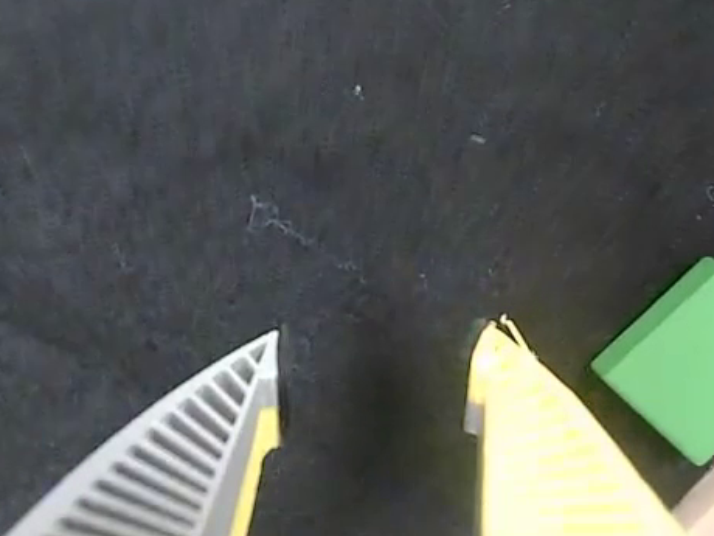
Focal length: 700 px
Operator: Pixel 115,384 is how far from the camera, in centimeters?
Robot: Estimated at 16.1 cm.
Operator: What depth does the camera see pixel 457,386 at, in centimeters?
Robot: 16.7 cm from the camera.
Operator: What is the depth value of pixel 301,249, in centimeters?
Robot: Around 15.5 cm.
Operator: how far away is pixel 680,401 from the camera in this shot
Report lengths in centimeters.
Robot: Maybe 16.1 cm.
Operator: Quick one: depth of pixel 230,33, in centimeters?
Robot: That's 14.2 cm.
Operator: Work out how far pixel 78,137 is from the camera's viewpoint. Report lengths in centimeters.
Robot: Maybe 14.6 cm.
Operator: Give me the depth of pixel 520,244. Report lengths in centimeters.
Robot: Around 15.9 cm.
